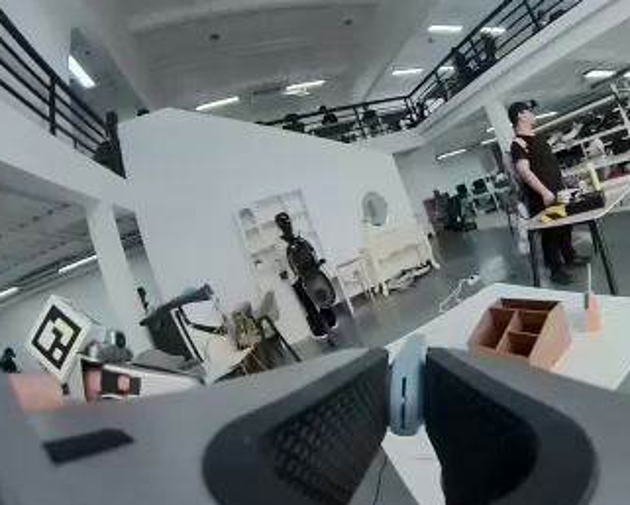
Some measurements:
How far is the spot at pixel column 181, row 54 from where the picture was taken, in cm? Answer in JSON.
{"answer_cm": 524.3}

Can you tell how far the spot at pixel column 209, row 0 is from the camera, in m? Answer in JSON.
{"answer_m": 4.234}

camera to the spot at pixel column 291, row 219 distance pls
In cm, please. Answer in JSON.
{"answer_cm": 430.3}

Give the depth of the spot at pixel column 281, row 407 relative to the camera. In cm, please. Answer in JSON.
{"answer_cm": 7.4}

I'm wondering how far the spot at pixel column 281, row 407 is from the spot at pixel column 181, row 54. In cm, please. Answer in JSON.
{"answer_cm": 703.6}

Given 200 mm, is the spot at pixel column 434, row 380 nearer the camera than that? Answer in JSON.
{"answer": true}

